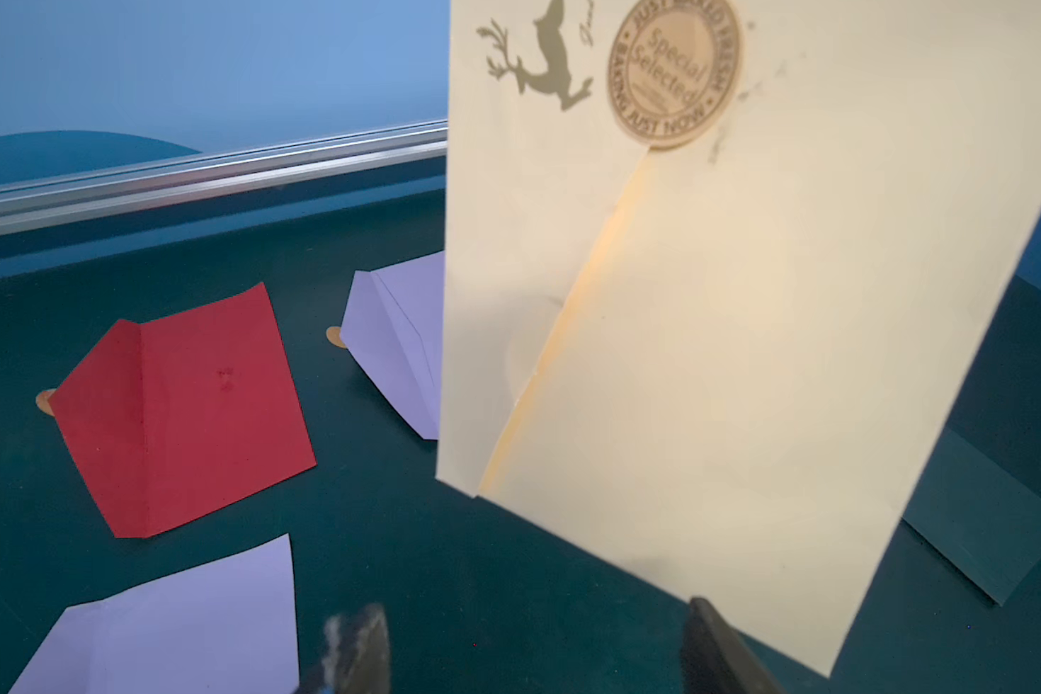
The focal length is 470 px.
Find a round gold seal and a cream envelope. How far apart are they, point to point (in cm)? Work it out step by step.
Round gold seal: pixel (674, 64), depth ≈ 9.3 cm
Cream envelope: pixel (717, 433), depth ≈ 11.3 cm
Difference across the image ≈ 7.3 cm
Depth difference = 11.3 - 9.3 = 2.0 cm
Distance = √(difference across the image² + depth difference²) = √(7.3² + 2.0²) = 7.6 cm
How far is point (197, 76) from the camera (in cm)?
44.1
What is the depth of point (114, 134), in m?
0.443
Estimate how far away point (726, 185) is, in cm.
9.4
